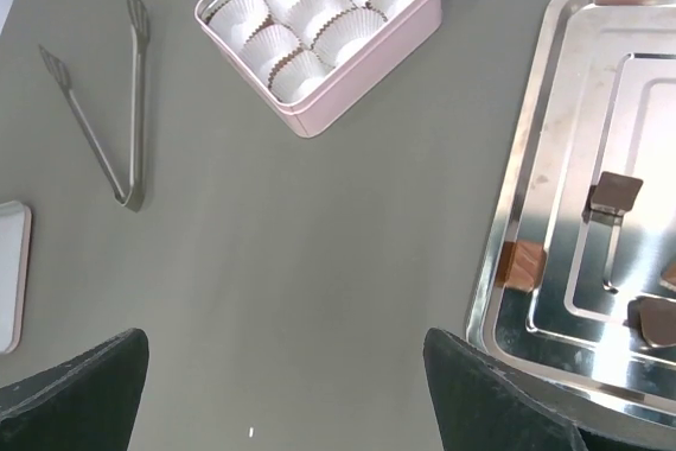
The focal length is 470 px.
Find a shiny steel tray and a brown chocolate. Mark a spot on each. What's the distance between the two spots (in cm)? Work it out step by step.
Shiny steel tray: pixel (598, 113), depth ≈ 37.3 cm
Brown chocolate: pixel (613, 196), depth ≈ 34.0 cm
Gap in the image plane ≈ 7.3 cm
Depth gap = 37.3 - 34.0 = 3.3 cm
Straight-line distance = √(gap in the image plane² + depth gap²) = √(7.3² + 3.3²) = 8.0 cm
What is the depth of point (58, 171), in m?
0.562
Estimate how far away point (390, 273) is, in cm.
40.0
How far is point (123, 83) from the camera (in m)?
0.560
